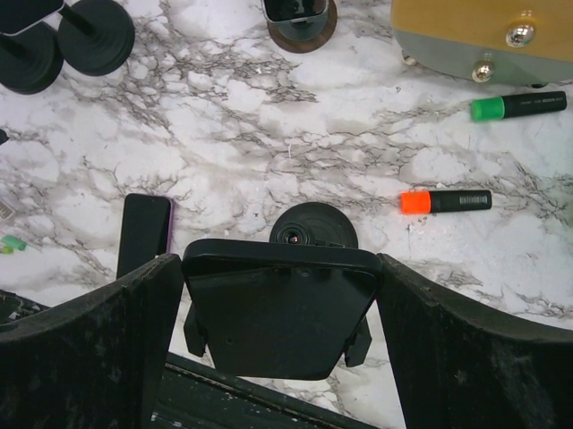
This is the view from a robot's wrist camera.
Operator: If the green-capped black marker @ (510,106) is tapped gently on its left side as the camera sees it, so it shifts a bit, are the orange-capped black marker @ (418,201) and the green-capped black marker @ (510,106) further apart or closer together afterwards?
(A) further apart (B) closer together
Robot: A
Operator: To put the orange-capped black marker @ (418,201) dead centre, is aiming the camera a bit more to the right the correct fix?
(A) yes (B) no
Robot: A
